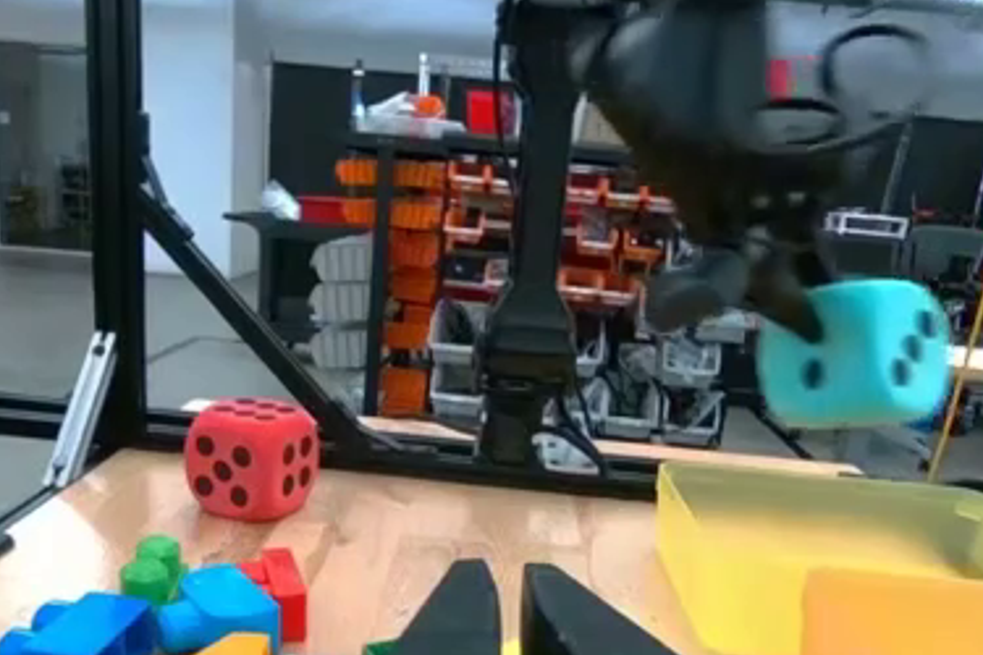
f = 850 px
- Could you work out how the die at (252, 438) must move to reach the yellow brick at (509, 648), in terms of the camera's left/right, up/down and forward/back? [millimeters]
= right 141; down 28; back 548
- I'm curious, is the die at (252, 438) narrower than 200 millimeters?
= yes
